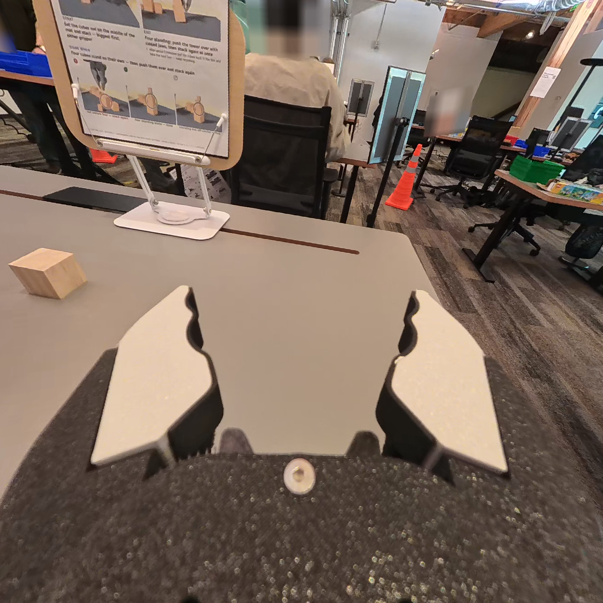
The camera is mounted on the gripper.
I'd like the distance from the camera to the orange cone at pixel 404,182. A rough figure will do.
309 cm
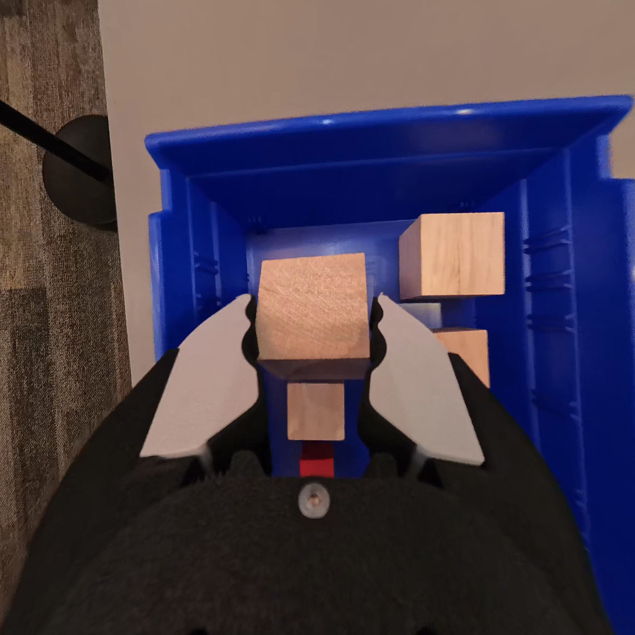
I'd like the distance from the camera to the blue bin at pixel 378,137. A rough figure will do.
13 cm
